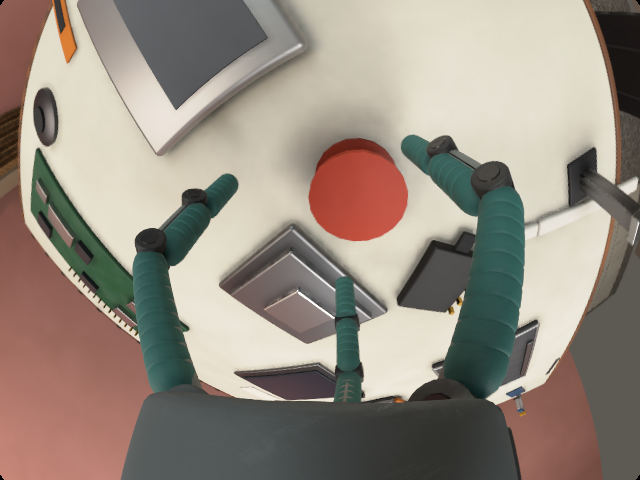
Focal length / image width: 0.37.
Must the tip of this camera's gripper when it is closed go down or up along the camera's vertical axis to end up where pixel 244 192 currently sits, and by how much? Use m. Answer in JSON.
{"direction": "up", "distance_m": 0.021}

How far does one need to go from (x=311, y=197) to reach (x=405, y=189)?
0.201 feet

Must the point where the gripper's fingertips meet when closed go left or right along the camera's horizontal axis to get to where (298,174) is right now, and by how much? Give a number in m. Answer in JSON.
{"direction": "left", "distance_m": 0.023}

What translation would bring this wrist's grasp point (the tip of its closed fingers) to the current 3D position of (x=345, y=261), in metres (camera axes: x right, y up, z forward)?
(0.020, -0.043, 0.072)

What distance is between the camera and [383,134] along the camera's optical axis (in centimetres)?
16.1

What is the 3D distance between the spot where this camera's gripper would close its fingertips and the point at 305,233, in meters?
0.056

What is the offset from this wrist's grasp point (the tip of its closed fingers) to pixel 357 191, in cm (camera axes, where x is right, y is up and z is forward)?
(1.9, 1.0, -1.7)

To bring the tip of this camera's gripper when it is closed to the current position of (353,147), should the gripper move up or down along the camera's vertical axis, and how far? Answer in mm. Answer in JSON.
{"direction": "up", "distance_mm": 46}

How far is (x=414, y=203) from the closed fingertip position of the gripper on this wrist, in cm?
8.1

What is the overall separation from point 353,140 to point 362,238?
2.81 inches

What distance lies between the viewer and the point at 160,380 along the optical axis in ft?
0.154

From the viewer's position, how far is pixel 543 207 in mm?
172

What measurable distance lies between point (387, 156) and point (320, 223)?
0.071 meters

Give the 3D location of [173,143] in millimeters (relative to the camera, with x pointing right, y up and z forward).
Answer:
(-124, 82, 166)

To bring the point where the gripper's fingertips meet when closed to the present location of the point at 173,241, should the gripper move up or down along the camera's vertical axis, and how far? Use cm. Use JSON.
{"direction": "down", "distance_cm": 2.2}

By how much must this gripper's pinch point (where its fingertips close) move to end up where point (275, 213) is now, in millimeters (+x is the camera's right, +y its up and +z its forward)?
(-45, 3, 46)

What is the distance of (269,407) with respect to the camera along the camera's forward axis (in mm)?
24

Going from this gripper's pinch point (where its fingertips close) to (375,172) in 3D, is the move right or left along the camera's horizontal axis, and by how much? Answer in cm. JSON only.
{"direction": "right", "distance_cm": 2.9}

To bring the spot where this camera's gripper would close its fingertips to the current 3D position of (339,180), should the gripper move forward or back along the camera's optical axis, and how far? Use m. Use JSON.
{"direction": "back", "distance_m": 0.020}

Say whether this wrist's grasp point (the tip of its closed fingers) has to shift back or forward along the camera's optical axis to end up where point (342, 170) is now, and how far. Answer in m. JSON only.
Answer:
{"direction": "back", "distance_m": 0.024}
